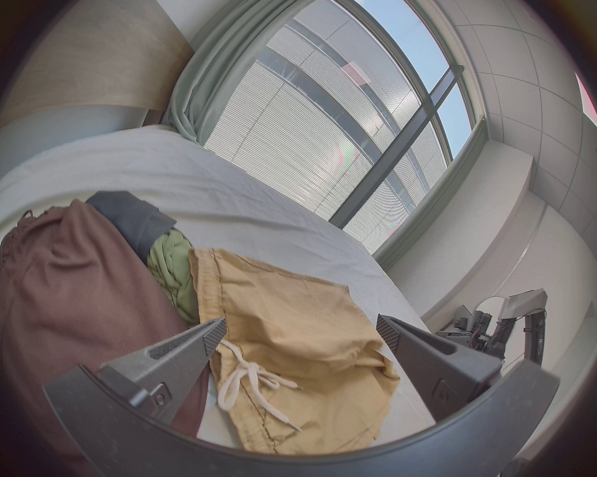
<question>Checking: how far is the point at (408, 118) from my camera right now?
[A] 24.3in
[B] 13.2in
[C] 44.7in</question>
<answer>C</answer>
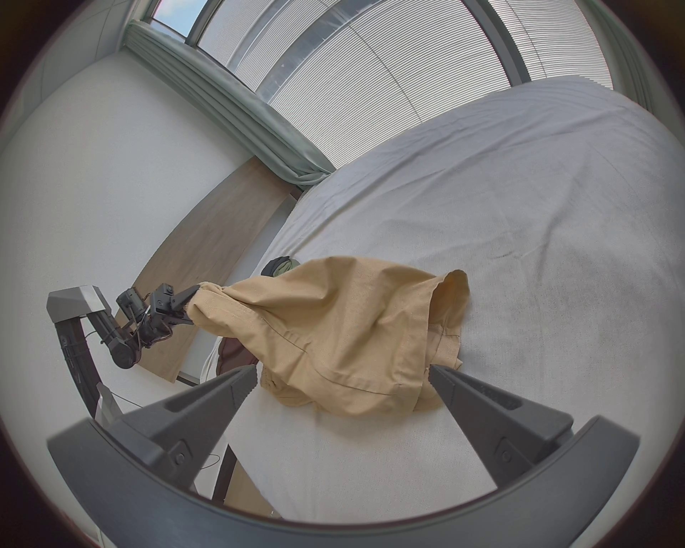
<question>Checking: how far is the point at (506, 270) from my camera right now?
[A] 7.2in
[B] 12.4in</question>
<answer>A</answer>
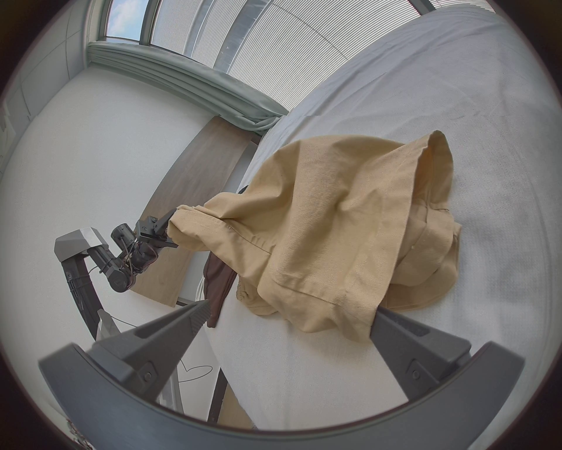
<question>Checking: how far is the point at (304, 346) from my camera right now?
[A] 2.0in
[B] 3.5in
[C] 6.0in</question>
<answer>C</answer>
